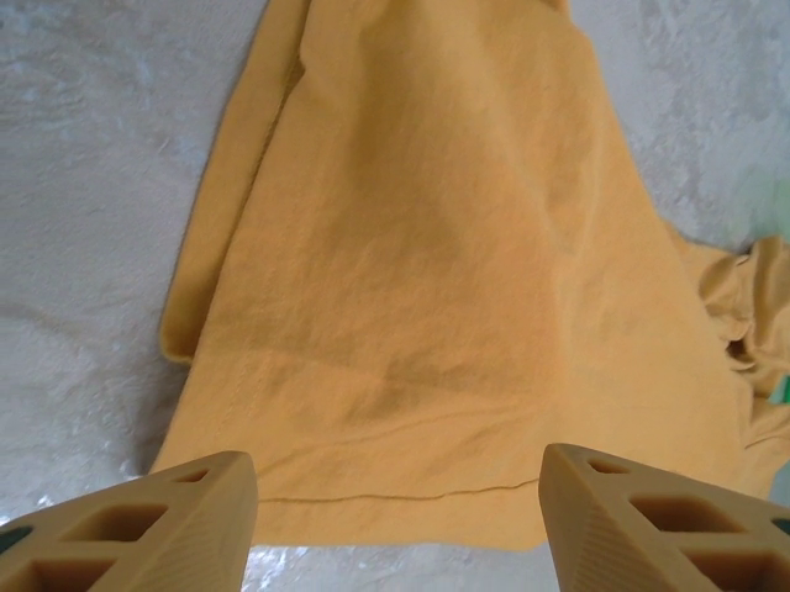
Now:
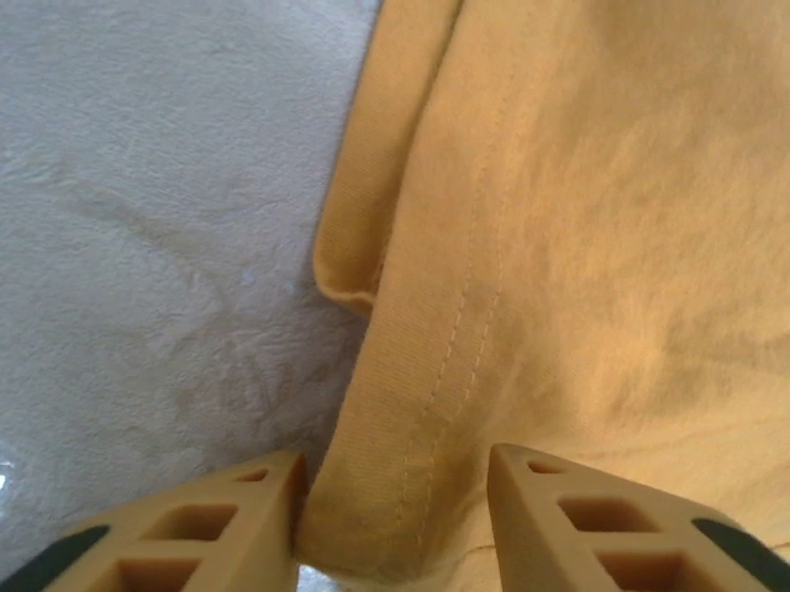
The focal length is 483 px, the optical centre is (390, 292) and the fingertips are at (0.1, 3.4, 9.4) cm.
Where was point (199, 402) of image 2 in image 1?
[83, 425]
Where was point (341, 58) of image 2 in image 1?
[177, 207]
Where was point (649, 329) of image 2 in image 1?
[375, 366]
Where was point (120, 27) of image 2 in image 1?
[28, 203]
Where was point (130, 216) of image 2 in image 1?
[35, 315]
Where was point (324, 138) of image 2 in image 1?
[166, 257]
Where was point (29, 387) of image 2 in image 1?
out of view
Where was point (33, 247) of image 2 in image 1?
out of view
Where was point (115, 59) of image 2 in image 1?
[24, 223]
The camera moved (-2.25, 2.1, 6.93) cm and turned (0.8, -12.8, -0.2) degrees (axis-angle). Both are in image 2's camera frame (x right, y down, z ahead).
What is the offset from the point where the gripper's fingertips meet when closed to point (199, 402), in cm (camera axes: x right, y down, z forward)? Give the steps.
Same point in image 1: (83, 425)
Lens distortion: small, but the parallax is too slight for a reliable depth
Estimated depth ~ 8.9 cm
Right of the camera = (x - centre x) * depth / focal length = (199 - 390) * 8.9 / 483 = -3.5 cm
Down from the camera = (y - centre y) * depth / focal length = (402 - 292) * 8.9 / 483 = 2.0 cm
From the fingertips = (right, down, depth) - fingertips = (-3.5, 2.0, 8.9) - (0.1, 3.4, 9.4) = (-3.6, -1.4, -0.5) cm
Between the fingers? maybe
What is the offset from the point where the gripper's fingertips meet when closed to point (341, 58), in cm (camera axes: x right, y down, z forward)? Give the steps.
Same point in image 1: (177, 207)
Lens distortion: small
With the camera's turn undone = (177, 207) rotated by (-0.8, 12.8, 0.2) degrees = (297, 219)
Parallax in y = 219 - 58 = 161 px
Pixels from centre = 219 - 292 = -73 px
Depth = (focal length * move down - pixels from centre * move ahead) / parallax = (483 * 2.1 - (-73) * 6.93) / 161 = (1014.3 - (-505.89)) / 161 = 1520.19 / 161 = 9.4 cm
Right of the camera = (x - centre x) * depth / focal length = (341 - 390) * 9.4 / 483 = -1.0 cm
Down from the camera = (y - centre y) * depth / focal length = (58 - 292) * 9.4 / 483 = -4.6 cm
From the fingertips = (right, down, depth) - fingertips = (-1.0, -4.6, 9.4) - (0.1, 3.4, 9.4) = (-1.1, -8.0, 0.0) cm
Between the fingers? no
